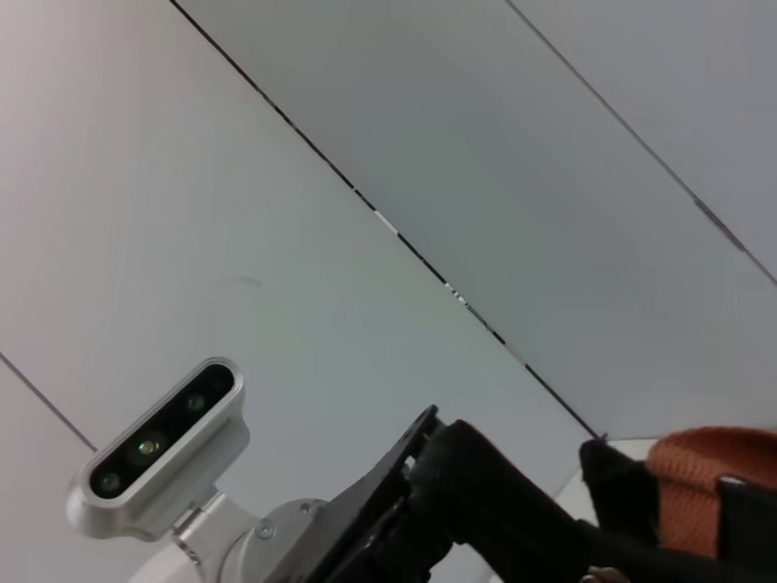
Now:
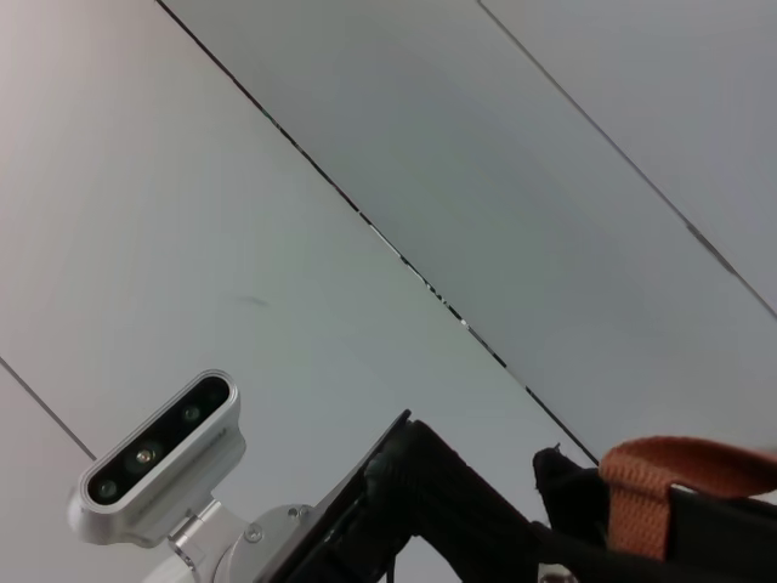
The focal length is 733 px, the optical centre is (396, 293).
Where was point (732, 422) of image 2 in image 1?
[737, 399]
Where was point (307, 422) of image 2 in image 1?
[306, 403]
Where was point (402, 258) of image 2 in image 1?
[399, 235]
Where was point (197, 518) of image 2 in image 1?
[201, 510]
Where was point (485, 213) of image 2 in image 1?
[484, 190]
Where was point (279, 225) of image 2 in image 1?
[274, 204]
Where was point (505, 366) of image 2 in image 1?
[504, 343]
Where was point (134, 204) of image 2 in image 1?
[124, 184]
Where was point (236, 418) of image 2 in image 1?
[239, 407]
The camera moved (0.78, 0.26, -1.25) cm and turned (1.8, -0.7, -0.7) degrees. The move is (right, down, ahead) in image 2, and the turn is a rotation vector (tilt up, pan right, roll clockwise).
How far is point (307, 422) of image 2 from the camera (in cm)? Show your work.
Match in image 1: (306, 403)
Lens distortion: small
With the camera's turn undone = (306, 403) rotated by (-1.8, 0.7, 0.7) degrees = (313, 425)
Disparity in x = 313 - 307 = 6 px, too small to triangulate
Depth by eye ~ 88.3 cm
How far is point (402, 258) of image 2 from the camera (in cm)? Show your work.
Match in image 1: (399, 235)
Lens distortion: small
With the camera's turn undone = (399, 235) rotated by (-1.8, 0.7, 0.7) degrees = (409, 258)
Disparity in x = 409 - 402 = 7 px, too small to triangulate
Depth by eye ~ 95.6 cm
